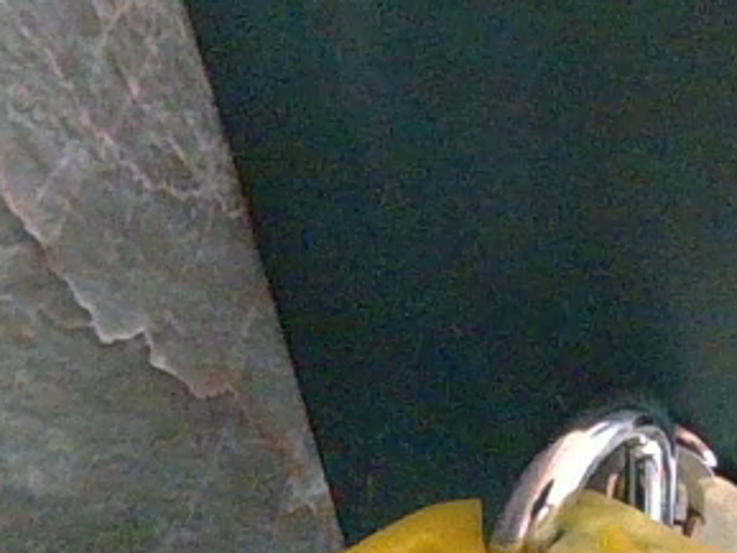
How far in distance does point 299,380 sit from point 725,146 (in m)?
0.060

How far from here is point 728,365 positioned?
9.3 cm

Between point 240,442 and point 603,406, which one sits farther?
point 240,442

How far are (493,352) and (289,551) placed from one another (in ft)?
0.123

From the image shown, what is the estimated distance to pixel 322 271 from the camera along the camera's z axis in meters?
0.109

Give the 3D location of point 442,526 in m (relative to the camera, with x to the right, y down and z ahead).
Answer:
(0.006, 0.021, 0.086)

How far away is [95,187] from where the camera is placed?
0.089m

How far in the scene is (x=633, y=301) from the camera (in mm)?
93

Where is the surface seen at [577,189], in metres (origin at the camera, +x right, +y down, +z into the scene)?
(0.019, -0.008, 0.089)

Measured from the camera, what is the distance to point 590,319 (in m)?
0.097

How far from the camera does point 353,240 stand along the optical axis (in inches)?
4.11

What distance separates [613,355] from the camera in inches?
3.87

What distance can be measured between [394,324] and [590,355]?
22mm

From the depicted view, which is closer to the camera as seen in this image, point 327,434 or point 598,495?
point 598,495

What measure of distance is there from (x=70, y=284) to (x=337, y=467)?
0.050 m

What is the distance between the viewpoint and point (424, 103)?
0.298ft

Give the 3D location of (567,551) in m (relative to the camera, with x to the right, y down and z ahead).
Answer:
(0.016, 0.022, 0.081)

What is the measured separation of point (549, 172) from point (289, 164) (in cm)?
2.7

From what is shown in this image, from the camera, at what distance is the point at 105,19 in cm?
8.8

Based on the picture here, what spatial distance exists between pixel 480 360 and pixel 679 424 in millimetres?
21

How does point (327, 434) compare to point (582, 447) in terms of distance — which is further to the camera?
point (327, 434)
